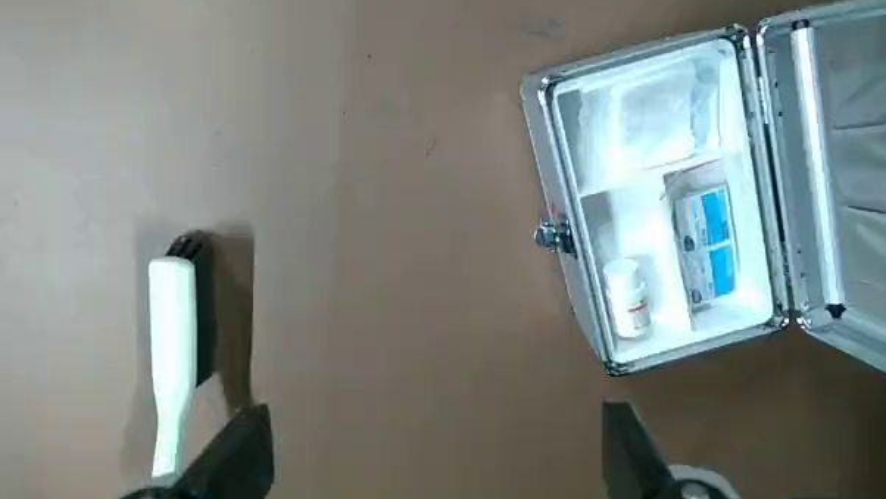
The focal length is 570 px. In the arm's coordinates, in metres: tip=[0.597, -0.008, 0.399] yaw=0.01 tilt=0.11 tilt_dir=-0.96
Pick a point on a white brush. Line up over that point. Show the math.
White brush: pixel (171, 275)
Spot straight below the gripper: (439, 181)
Gap right in the image ≈ -0.234 m
Gap up in the image ≈ -0.071 m
Image right, in the arm's axes = (cos(yaw), sin(yaw)) = (cos(0.01), sin(0.01)) = (1.000, 0.010)
Image up, in the arm's axes = (-sin(yaw), cos(yaw)) = (-0.010, 1.000)
Move = gap right × image right + gap up × image up = -0.234 × (1.000, 0.010) + (-0.071) × (-0.010, 1.000) = (-0.233, -0.073) m
Goal = tip + move = (0.597, -0.008) + (-0.233, -0.073) = (0.364, -0.081) m
Length of the move = √((-0.233)² + (-0.073)²) = 0.244 m
Already lined up (within 0.02 m)? 0.244 ≥ 0.02, so no
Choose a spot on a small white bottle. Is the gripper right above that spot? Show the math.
Small white bottle: pixel (626, 287)
Spot straight below the gripper: (439, 181)
Gap right in the image ≈ 0.149 m
Gap up in the image ≈ -0.073 m
Image right, in the arm's axes = (cos(yaw), sin(yaw)) = (cos(0.01), sin(0.01)) = (1.000, 0.010)
Image up, in the arm's axes = (-sin(yaw), cos(yaw)) = (-0.010, 1.000)
Move = gap right × image right + gap up × image up = 0.149 × (1.000, 0.010) + (-0.073) × (-0.010, 1.000) = (0.150, -0.072) m
Goal = tip + move = (0.597, -0.008) + (0.150, -0.072) = (0.747, -0.080) m
Length of the move = √(0.150² + (-0.072)²) = 0.166 m
Lined up (within 0.02 m)? 0.166 ≥ 0.02, so no
